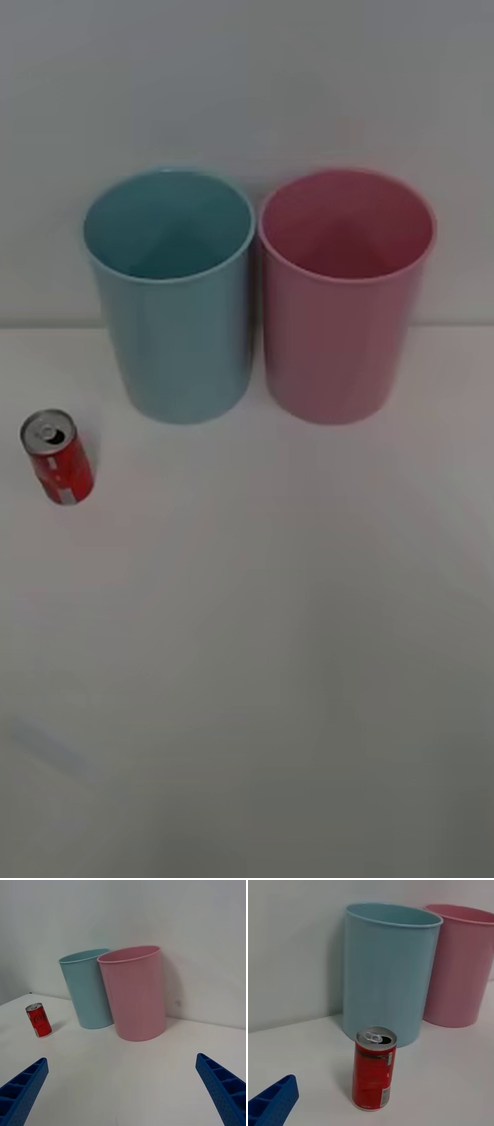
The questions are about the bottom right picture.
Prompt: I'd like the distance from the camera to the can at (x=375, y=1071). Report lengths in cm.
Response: Estimated at 37.7 centimeters.

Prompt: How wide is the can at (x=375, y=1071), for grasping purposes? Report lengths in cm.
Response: Best guess: 4.8 centimeters.

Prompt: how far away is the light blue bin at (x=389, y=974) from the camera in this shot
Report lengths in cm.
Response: The camera is 48.1 centimeters from the light blue bin at (x=389, y=974).

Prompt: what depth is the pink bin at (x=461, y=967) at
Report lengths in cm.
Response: Roughly 57.8 centimeters from the viewpoint.

